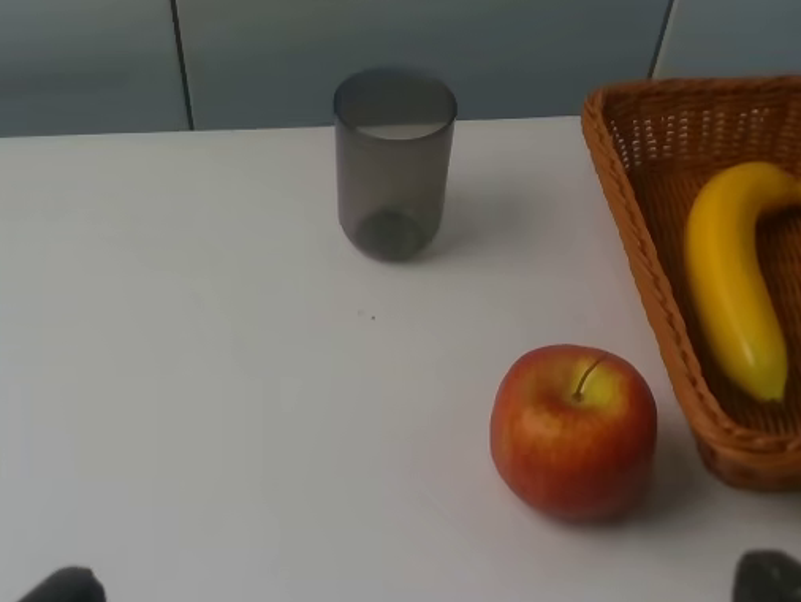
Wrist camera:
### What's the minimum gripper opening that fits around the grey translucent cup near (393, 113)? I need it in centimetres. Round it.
Best guess: 6 centimetres.

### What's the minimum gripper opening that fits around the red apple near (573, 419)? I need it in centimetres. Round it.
Best guess: 8 centimetres.

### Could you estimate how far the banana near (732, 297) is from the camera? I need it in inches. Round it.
It's about 20 inches away.

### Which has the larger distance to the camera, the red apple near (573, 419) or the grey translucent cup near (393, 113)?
My answer is the grey translucent cup.

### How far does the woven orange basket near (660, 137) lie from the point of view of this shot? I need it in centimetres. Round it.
63 centimetres from the camera.

